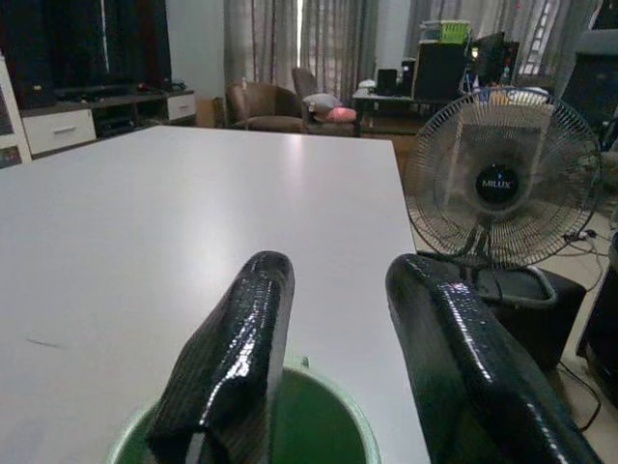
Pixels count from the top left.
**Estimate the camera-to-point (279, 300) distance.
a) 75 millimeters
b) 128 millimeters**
a) 75 millimeters

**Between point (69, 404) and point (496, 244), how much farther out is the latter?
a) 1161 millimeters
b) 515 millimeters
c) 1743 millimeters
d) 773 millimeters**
d) 773 millimeters

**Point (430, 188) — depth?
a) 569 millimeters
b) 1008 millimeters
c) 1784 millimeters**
b) 1008 millimeters

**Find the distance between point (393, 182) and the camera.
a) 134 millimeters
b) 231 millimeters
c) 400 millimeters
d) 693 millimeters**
d) 693 millimeters

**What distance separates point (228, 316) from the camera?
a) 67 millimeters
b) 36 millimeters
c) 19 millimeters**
a) 67 millimeters

